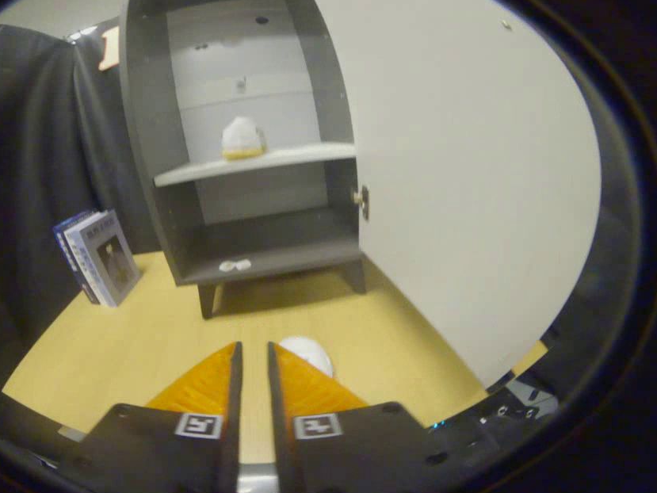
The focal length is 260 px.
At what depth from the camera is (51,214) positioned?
1.499 ft

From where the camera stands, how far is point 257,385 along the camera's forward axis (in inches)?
13.87

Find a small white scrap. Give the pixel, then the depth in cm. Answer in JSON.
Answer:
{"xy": [231, 265], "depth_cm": 45.7}

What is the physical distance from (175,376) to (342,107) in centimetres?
63.8

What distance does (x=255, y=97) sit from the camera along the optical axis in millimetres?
537

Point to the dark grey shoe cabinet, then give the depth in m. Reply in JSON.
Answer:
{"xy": [150, 105], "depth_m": 0.319}

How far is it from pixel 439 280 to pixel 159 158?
1.568ft

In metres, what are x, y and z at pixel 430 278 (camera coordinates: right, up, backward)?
(0.130, -0.045, -0.308)

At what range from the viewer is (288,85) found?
54.5 centimetres

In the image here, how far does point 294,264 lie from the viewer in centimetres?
45.9

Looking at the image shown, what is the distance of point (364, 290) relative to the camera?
1.908 ft

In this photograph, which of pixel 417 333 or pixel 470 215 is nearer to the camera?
pixel 470 215

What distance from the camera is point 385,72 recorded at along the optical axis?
251 mm

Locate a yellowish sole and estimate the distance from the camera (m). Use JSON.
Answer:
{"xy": [242, 139], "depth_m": 0.348}

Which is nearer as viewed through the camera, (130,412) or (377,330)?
(130,412)

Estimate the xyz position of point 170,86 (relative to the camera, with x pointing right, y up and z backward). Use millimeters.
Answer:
(-348, 453, -426)

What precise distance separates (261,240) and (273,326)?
21.5 centimetres

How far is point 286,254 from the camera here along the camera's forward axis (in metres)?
0.491

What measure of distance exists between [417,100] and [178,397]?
0.337m

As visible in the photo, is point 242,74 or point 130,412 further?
point 242,74
